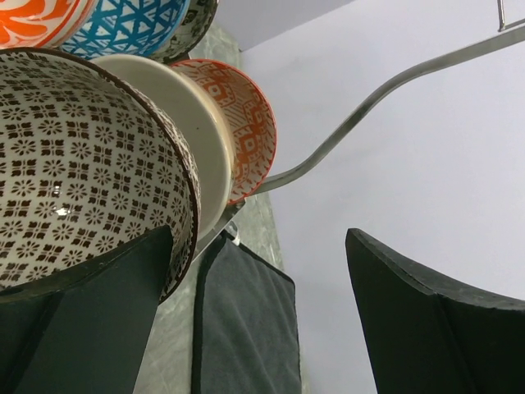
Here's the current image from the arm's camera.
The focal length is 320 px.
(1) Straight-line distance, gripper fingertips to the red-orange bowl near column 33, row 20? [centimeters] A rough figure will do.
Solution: 17 centimeters
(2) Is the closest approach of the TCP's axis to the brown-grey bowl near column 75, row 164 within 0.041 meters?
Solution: no
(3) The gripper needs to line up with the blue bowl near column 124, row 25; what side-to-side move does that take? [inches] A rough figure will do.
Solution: 4 inches left
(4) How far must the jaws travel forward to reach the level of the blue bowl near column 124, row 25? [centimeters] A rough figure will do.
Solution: 17 centimeters
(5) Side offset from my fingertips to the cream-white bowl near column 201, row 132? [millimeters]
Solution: 32 millimeters left
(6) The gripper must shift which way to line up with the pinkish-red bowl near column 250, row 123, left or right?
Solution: left
